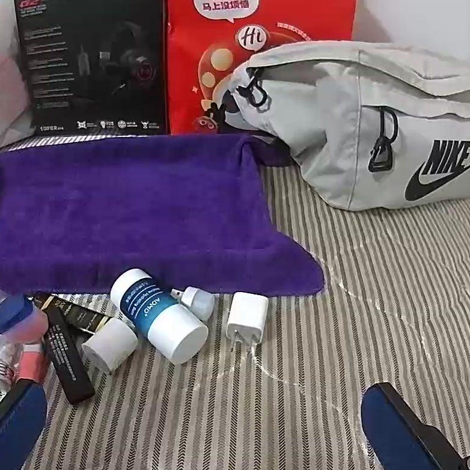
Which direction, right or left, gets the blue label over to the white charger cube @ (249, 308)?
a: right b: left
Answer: a
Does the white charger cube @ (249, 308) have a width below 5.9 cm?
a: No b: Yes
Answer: b
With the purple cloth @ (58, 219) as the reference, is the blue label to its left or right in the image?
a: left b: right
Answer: b
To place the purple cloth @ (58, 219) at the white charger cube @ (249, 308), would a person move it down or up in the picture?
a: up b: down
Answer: b
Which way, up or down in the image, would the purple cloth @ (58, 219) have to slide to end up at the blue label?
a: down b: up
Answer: a
